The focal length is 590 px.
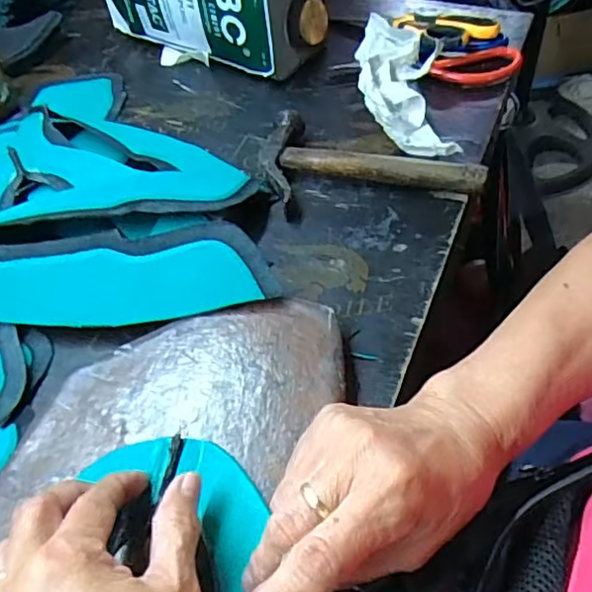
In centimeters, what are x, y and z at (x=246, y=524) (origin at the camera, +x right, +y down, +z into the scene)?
(-2.4, 11.3, 29.8)

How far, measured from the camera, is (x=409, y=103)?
52.6 centimetres

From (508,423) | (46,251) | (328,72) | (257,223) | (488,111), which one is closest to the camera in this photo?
(508,423)

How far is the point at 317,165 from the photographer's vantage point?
19.22 inches

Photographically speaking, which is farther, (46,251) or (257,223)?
(257,223)

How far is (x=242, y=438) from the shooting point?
334mm

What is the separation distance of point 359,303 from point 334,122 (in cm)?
21.9

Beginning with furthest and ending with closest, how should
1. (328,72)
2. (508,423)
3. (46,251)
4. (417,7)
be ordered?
(417,7), (328,72), (46,251), (508,423)

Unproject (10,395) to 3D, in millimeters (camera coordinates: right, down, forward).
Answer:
(-179, 62, 381)

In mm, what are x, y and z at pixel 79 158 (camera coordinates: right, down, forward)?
(-181, -116, 504)

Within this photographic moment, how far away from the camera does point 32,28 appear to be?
0.698 meters

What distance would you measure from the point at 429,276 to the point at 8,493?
291 mm

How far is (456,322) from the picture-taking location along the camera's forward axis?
79.8 centimetres

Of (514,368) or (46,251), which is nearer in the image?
(514,368)

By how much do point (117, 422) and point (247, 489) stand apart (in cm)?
9.1

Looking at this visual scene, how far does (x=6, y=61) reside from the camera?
0.658m

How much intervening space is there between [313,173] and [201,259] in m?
0.145

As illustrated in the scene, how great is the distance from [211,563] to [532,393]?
17.8 cm

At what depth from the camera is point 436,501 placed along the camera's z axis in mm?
248

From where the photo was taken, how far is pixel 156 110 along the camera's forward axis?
59.6cm

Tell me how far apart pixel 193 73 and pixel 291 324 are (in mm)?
374

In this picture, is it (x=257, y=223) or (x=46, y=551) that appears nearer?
(x=46, y=551)

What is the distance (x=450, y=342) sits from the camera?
0.804m
